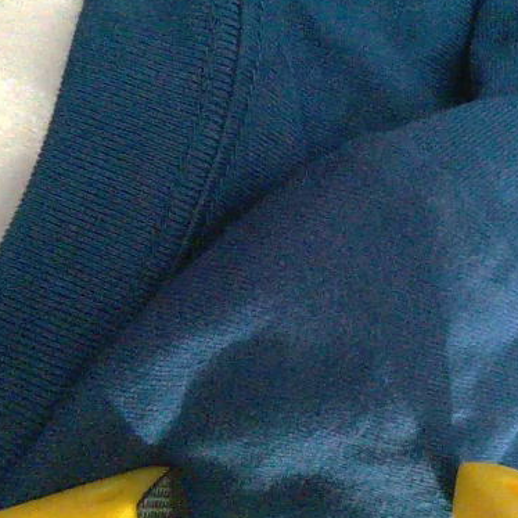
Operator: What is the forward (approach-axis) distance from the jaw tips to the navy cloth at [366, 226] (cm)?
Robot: 1.2 cm.
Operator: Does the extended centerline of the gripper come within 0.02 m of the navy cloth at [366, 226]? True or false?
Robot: False.
